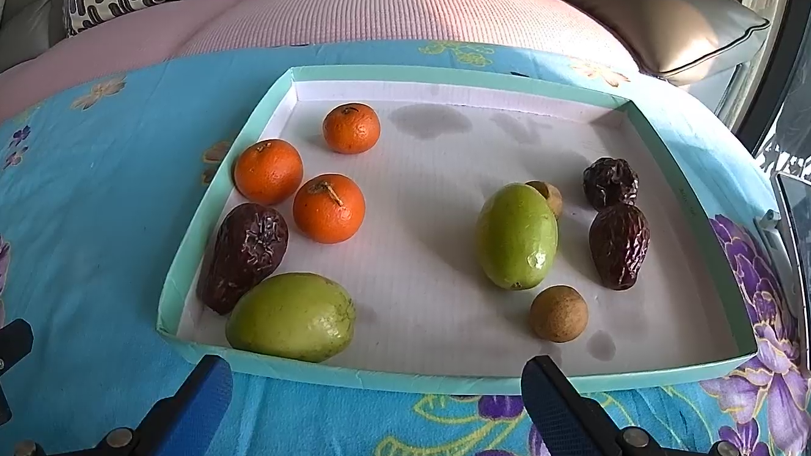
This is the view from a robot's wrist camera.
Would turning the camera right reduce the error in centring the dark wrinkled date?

no

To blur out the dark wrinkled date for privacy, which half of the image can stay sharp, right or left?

right

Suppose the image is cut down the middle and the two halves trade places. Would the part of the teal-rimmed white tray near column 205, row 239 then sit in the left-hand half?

no

